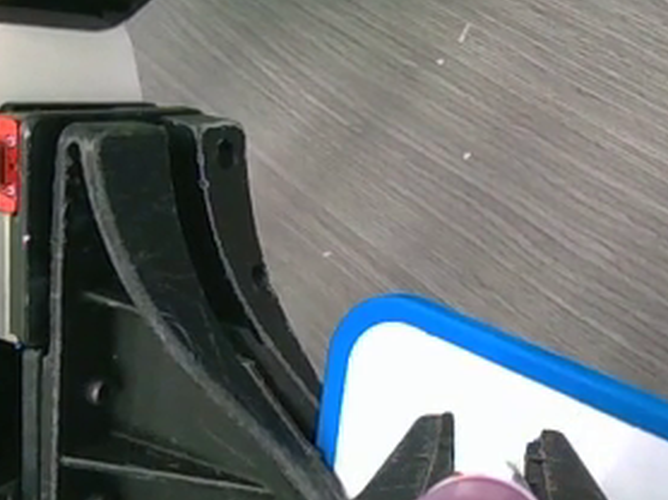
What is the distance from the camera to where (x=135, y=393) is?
0.735ft

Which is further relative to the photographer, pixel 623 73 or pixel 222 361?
pixel 623 73

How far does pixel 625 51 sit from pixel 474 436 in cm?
24.8

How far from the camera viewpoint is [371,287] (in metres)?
0.39

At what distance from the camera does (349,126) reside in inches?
17.30

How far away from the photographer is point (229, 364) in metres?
0.22

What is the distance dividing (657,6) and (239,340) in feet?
0.82

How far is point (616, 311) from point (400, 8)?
198mm

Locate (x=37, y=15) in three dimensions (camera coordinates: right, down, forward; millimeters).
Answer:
(-61, -49, 218)

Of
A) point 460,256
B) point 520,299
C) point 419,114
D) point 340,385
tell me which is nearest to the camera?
point 340,385

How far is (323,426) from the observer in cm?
21.2

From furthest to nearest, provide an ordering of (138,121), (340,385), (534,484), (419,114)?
(419,114), (138,121), (340,385), (534,484)

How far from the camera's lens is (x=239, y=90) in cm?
48.7

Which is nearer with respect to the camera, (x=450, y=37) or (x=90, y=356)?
(x=90, y=356)

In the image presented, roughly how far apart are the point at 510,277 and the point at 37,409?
0.19 m

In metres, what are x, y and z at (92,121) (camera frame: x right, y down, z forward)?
(-0.051, -0.027, 0.219)

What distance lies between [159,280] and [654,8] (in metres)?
0.26

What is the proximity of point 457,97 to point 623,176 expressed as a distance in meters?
0.09

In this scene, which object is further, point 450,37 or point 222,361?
point 450,37

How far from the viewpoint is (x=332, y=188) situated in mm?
426

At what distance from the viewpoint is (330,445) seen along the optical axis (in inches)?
8.29

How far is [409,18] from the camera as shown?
45.2 centimetres

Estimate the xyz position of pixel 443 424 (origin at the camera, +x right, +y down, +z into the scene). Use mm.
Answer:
(17, 27, 146)
